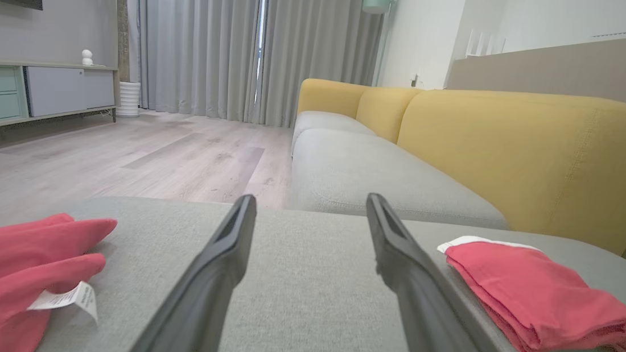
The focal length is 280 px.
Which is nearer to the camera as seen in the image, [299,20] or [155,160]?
[155,160]

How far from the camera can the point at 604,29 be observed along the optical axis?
1.13 m

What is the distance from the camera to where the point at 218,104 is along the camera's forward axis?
3634 millimetres

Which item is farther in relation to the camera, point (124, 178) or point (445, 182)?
point (124, 178)

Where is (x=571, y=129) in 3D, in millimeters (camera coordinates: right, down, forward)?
(640, -114, 672)

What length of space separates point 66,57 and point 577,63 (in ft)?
11.20

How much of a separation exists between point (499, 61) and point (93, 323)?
176.4 cm

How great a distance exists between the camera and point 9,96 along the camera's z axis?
1542 mm

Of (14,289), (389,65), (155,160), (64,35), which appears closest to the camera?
(14,289)

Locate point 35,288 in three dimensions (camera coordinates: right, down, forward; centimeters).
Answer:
(-21.6, 8.7, 20.2)

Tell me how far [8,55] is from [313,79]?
2.39 m

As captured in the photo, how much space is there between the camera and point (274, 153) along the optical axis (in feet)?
7.71

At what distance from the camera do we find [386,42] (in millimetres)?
3202

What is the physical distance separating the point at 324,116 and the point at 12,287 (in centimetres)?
223.6

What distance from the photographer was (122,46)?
2.73 meters

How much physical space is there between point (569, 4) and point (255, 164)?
1935 mm

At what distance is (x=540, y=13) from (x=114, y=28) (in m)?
3.68

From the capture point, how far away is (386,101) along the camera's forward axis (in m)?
2.02

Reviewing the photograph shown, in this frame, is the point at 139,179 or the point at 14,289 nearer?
the point at 14,289

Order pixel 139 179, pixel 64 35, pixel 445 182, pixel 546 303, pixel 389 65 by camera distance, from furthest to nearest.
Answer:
1. pixel 389 65
2. pixel 64 35
3. pixel 139 179
4. pixel 445 182
5. pixel 546 303

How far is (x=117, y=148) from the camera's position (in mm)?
1876

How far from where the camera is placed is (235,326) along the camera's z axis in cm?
24.1

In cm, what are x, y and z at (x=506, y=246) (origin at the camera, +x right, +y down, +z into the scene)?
(24.4, 8.9, 34.5)
